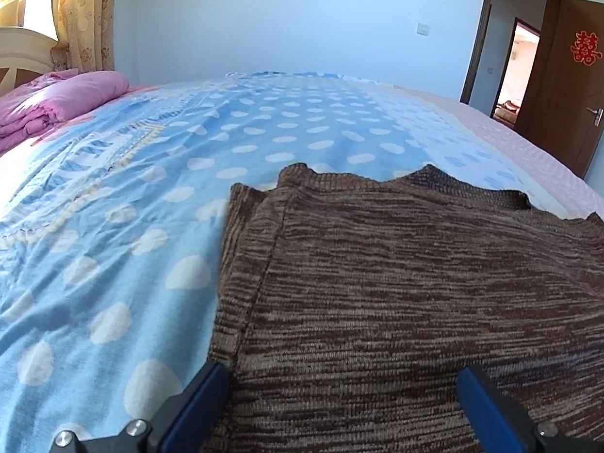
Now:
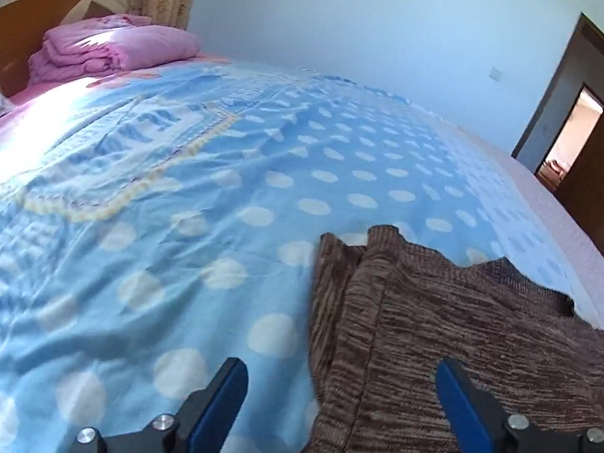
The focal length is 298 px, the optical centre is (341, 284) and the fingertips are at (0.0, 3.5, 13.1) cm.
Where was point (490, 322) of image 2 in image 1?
[414, 217]
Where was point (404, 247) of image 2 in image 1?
[313, 176]
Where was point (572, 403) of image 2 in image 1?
[542, 280]
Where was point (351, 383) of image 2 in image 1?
[244, 289]
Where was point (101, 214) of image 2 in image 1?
[49, 229]
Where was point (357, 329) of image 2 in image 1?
[256, 244]
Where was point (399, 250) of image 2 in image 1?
[306, 178]
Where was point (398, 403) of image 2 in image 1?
[300, 301]
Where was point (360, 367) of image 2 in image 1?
[256, 275]
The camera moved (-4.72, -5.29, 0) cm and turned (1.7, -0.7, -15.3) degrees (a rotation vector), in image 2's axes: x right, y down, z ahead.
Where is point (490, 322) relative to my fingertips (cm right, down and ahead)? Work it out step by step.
In image 1: (414, 217)
Lens distortion: too large to triangulate
Estimated depth ≈ 19.8 cm
Right of the camera ≈ 11.0 cm
Down from the camera ≈ 2.8 cm
Offset = (right, down, depth) − fingertips = (11.0, 2.8, 19.8) − (0.0, 3.5, 13.1) = (11.0, -0.7, 6.7) cm
Would closing now pinch that exact spot? no
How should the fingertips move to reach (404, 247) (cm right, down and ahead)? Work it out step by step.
In image 1: (313, 176)
Lens distortion: too large to triangulate
Estimated depth ≈ 22.8 cm
Right of the camera ≈ 5.0 cm
Down from the camera ≈ -2.9 cm
Offset = (right, down, depth) − fingertips = (5.0, -2.9, 22.8) − (0.0, 3.5, 13.1) = (5.0, -6.4, 9.7) cm
Would closing now pinch that exact spot? no
